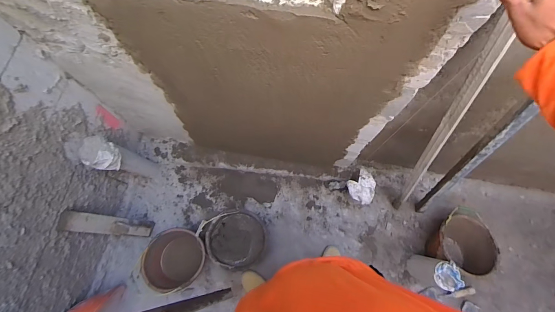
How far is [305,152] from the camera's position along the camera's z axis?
1.431m

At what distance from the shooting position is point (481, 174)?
5.166 feet

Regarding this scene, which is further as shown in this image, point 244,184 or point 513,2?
point 244,184

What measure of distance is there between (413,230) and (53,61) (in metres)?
1.693

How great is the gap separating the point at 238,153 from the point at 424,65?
103.8cm

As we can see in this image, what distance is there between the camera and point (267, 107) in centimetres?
105.7

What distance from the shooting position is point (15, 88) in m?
0.799

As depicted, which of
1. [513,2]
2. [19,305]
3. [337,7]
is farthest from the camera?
[19,305]

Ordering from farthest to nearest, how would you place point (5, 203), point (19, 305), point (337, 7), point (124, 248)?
point (124, 248) > point (19, 305) > point (5, 203) > point (337, 7)

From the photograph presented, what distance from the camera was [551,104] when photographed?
14.35 inches

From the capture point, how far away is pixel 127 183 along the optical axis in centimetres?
143.4

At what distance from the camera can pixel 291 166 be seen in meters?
1.553

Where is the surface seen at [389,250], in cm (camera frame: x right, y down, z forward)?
(58.0, 48.9, 148.2)

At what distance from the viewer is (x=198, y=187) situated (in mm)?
1546

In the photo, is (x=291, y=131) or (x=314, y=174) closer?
(x=291, y=131)

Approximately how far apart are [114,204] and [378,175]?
53.26 inches

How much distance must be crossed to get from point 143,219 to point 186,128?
1.764 ft

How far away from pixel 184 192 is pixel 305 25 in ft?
3.890

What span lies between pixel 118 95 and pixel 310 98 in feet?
2.510

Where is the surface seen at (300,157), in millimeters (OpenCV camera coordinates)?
(119, 5, 1479)

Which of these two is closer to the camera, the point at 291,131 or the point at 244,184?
the point at 291,131

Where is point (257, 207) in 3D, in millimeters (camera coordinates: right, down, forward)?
(-108, 273, 1530)

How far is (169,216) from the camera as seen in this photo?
1.479 m
